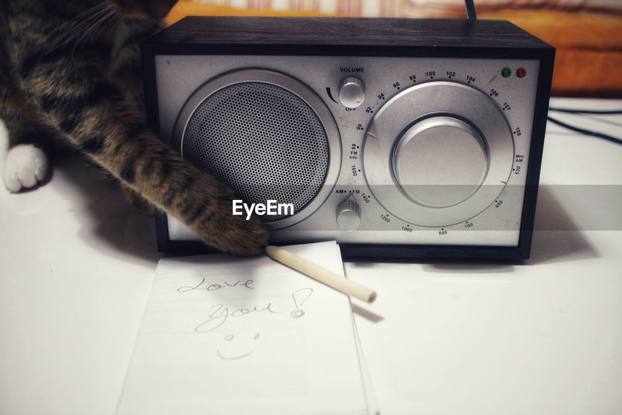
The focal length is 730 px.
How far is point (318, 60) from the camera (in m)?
0.375
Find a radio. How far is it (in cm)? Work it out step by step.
Position in the image: (360, 126)
Edge pixels: (146, 95), (540, 154)
Size in pixels = sqrt((540 - 146)^2 + (154 - 95)^2) = 398 px
Real size ≈ 21.2 cm
Depth = focal length * real size / size in pixels = 730 * 21.2 / 398 = 38.9 cm
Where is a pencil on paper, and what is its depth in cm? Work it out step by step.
Position in the image: (321, 273)
Edge pixels: (266, 247), (375, 299)
Size in pixels = sqrt((375 - 266)^2 + (299 - 247)^2) = 121 px
Real size ≈ 6.3 cm
Depth = focal length * real size / size in pixels = 730 * 6.3 / 121 = 38.0 cm
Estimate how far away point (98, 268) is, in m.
0.402
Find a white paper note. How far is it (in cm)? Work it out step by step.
Position in the image: (244, 341)
Edge pixels: (134, 346), (354, 335)
Size in pixels = sqrt((354 - 134)^2 + (346 - 335)^2) = 220 px
Real size ≈ 10.4 cm
Depth = focal length * real size / size in pixels = 730 * 10.4 / 220 = 34.5 cm
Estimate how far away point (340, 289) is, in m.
0.369
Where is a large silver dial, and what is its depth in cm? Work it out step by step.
Position in the image: (439, 153)
Edge pixels: (368, 183), (507, 123)
Size in pixels = sqrt((507 - 368)^2 + (183 - 123)^2) = 151 px
Real size ≈ 8.0 cm
Depth = focal length * real size / size in pixels = 730 * 8.0 / 151 = 38.7 cm
